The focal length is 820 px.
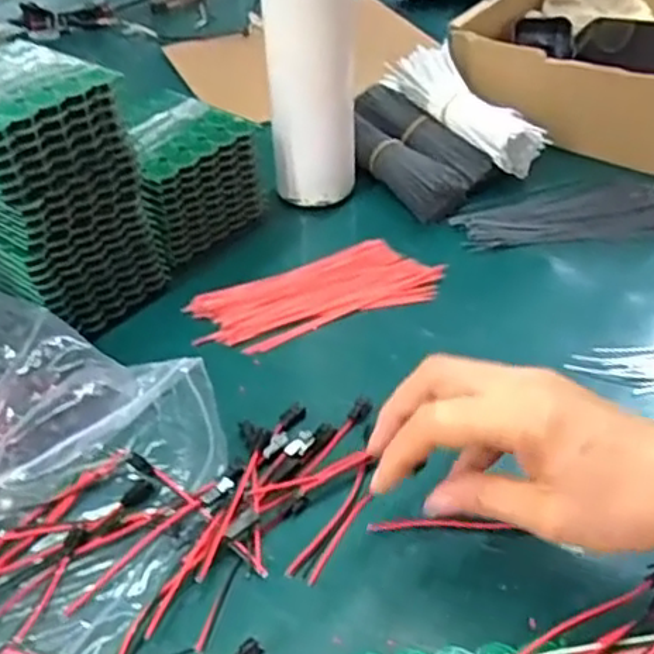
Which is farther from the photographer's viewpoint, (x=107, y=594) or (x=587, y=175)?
(x=587, y=175)

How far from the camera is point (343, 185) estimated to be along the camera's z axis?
0.661 m

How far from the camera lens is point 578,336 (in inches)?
20.71

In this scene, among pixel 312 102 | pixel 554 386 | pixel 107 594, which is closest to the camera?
pixel 554 386

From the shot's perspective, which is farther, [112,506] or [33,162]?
[33,162]

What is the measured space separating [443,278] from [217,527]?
250 mm

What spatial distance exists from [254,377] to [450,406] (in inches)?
7.31

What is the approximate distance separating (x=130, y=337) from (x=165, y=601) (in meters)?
0.207

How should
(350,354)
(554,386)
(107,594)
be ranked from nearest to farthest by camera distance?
(554,386), (107,594), (350,354)

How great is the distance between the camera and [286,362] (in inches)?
20.68

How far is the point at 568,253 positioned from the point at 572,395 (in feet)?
0.887

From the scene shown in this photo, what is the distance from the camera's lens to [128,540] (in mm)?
410

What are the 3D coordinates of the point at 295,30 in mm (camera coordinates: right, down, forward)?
(-22, -206, 576)

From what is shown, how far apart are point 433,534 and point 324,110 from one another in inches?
13.45

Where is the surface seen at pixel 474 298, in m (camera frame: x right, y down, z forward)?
(0.099, -0.019, 0.560)

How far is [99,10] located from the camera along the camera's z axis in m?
1.051

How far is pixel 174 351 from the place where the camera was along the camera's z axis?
533 mm

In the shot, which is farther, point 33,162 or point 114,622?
point 33,162

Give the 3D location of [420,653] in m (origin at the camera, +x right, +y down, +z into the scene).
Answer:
(0.040, 0.141, 0.351)

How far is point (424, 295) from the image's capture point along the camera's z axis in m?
0.561

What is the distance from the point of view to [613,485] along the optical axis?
328 millimetres

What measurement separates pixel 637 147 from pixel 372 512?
40.8 centimetres

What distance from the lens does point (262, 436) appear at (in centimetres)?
45.1
